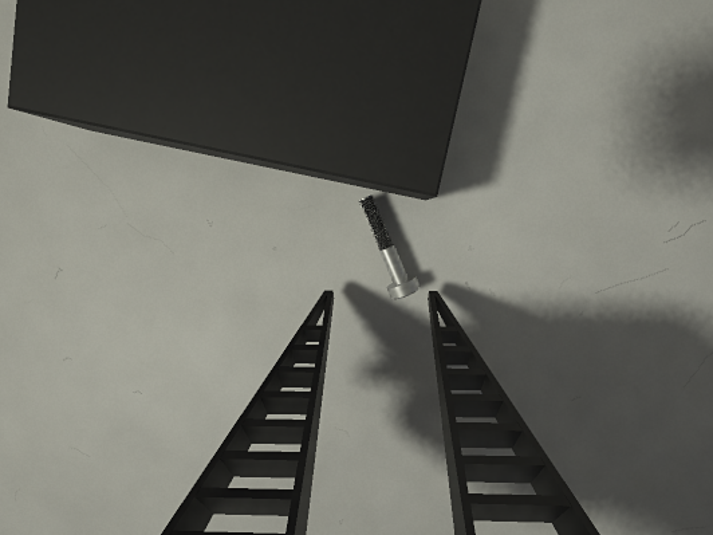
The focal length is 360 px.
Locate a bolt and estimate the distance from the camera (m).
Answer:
(389,254), 0.126 m

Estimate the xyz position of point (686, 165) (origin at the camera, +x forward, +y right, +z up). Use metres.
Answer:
(0.121, 0.118, 0.036)

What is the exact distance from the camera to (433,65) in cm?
9.4

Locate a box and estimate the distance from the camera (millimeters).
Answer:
(256, 43), 97 millimeters

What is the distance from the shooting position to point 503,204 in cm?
12.8

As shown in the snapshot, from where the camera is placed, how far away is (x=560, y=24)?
0.385 feet

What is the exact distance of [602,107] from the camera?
0.120 meters

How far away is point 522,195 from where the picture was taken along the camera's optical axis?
0.127 m

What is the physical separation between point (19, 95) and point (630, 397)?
22.7cm

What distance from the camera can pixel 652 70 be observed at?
117 mm

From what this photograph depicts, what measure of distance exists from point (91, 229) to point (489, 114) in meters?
0.156

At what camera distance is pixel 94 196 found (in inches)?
5.53

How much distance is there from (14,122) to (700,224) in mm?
257

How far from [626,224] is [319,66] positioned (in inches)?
4.69

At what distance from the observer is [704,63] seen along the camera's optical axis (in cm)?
11.6

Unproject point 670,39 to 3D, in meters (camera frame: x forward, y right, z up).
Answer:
(0.115, 0.108, 0.079)
